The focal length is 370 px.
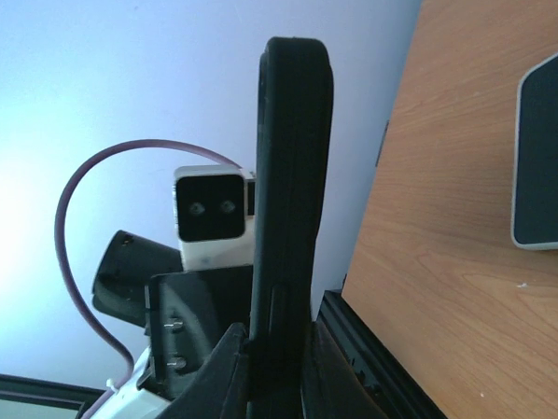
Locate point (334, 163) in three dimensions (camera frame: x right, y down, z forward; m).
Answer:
(0.102, -0.084, 0.680)

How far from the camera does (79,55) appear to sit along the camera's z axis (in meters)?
0.601

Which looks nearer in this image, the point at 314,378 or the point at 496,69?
the point at 314,378

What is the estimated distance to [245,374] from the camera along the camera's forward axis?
67mm

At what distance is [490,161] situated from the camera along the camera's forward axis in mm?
345

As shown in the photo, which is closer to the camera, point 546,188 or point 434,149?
point 546,188

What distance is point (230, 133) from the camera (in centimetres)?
65.1

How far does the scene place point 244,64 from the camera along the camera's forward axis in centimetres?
63.9

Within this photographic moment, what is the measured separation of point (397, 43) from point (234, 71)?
29.9 cm

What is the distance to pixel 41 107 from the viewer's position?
603 mm

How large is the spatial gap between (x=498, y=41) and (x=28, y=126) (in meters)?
0.689

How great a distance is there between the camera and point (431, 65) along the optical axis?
50.5 cm

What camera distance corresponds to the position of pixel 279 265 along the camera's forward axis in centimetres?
7.3

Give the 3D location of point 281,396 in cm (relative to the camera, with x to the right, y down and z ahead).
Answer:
(0.0, 4.1, 7.9)

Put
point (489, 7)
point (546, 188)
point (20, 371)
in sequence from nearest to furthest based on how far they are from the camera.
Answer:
point (546, 188) → point (489, 7) → point (20, 371)

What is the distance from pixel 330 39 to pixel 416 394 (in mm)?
568

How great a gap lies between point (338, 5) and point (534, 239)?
546 mm

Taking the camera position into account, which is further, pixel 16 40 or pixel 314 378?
pixel 16 40

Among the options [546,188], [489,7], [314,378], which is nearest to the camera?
[314,378]

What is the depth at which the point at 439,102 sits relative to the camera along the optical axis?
0.460m

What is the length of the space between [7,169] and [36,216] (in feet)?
0.298

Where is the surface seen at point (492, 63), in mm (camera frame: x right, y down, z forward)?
(218, -149, 375)

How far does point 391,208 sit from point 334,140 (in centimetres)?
20.5
